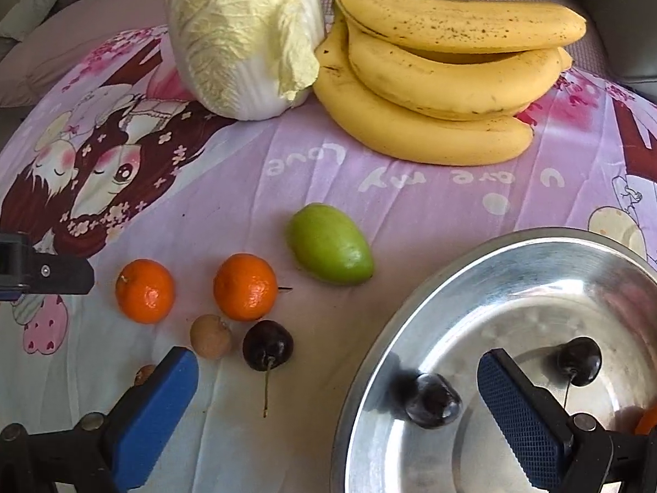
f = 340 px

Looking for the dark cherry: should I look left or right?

Right.

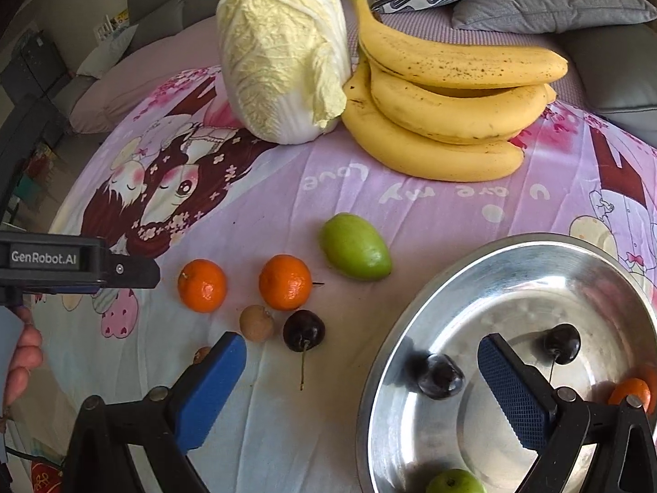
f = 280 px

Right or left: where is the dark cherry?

Right.

